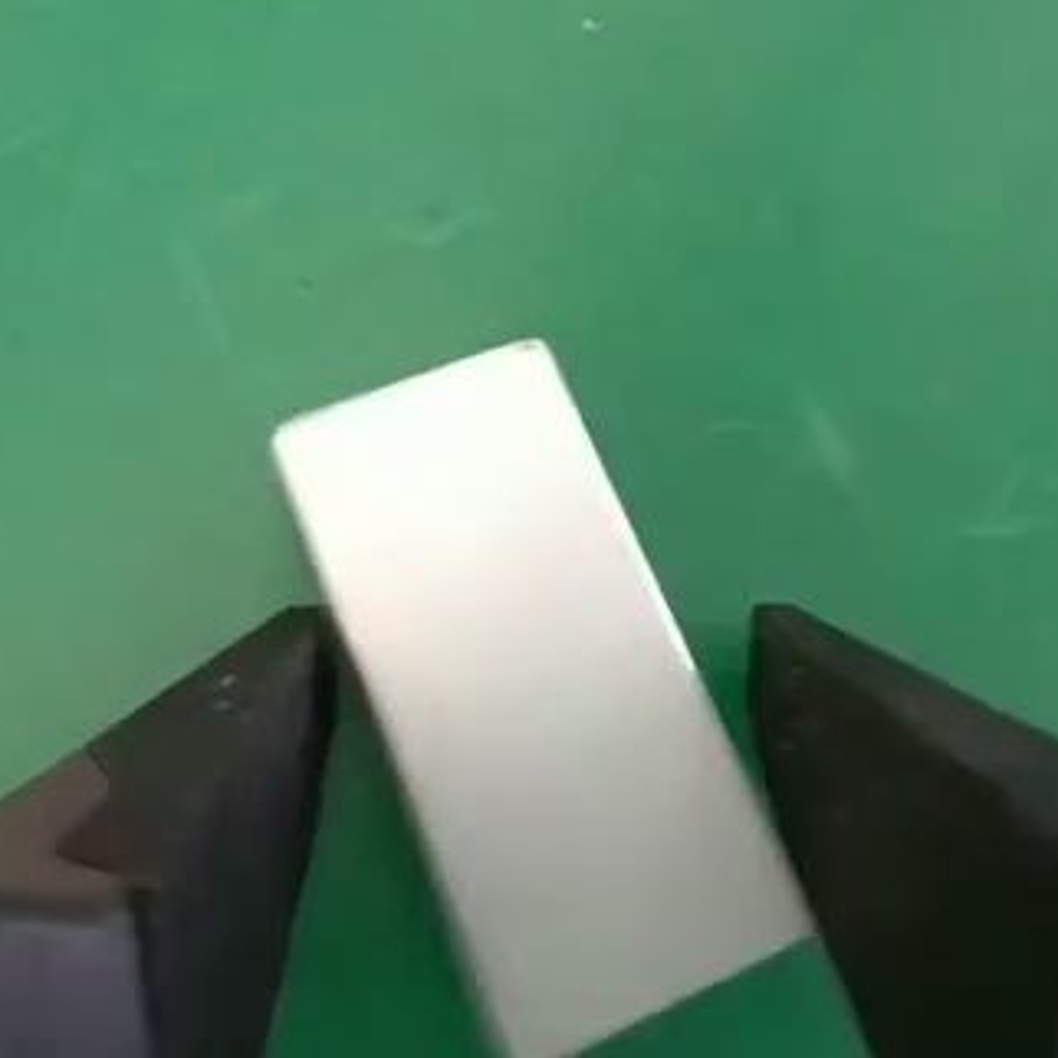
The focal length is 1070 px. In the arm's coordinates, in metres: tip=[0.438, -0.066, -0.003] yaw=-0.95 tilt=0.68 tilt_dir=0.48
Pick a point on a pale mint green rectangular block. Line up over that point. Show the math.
Pale mint green rectangular block: at (543, 688)
Going straight down, the gripper lands at: (531, 668)
Error right in the image ≈ -0.002 m
Error up in the image ≈ -0.004 m
Image right, in the arm's axes = (cos(yaw), sin(yaw)) = (cos(-0.95), sin(-0.95)) = (0.582, -0.813)
Image up, in the arm's axes = (-sin(yaw), cos(yaw)) = (0.813, 0.582)
Move = error right · image right + error up · image up = -0.002 · (0.582, -0.813) + (-0.004) · (0.813, 0.582) = (-0.004, -0.001) m
Goal = tip + move = (0.438, -0.066) + (-0.004, -0.001) = (0.434, -0.067) m
Length of the move = √((-0.004)² + (-0.001)²) = 0.004 m
Lined up before the move (within 0.02 m)? 0.004 < 0.02, so yes
